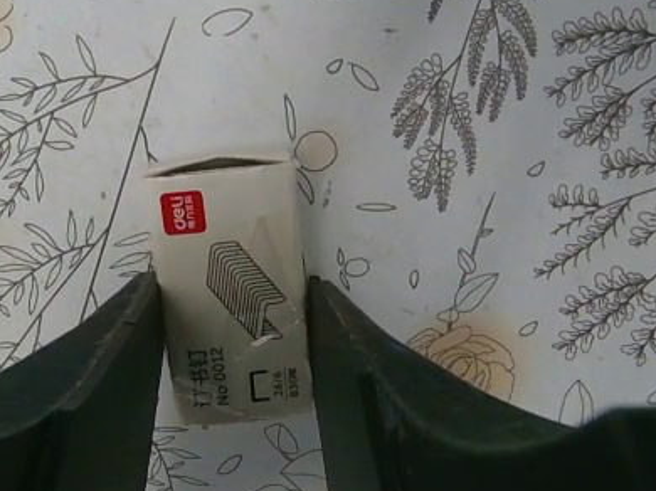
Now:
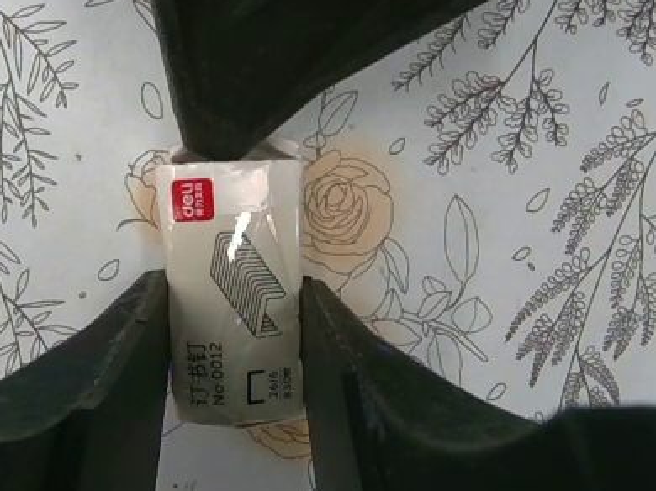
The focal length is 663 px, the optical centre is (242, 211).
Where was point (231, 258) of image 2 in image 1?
moved
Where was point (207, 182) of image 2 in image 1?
moved
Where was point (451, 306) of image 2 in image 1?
hidden
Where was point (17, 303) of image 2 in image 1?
hidden
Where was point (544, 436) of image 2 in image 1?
on the gripper
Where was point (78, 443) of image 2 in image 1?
on the gripper
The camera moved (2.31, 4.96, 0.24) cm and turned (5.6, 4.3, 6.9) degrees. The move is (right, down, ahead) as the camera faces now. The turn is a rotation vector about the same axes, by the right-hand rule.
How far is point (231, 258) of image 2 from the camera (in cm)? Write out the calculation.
In image 1: it moved, so can't triangulate
Estimated depth ≈ 13.1 cm
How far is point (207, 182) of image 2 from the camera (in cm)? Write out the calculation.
In image 1: it moved, so can't triangulate
Estimated depth ≈ 12.9 cm
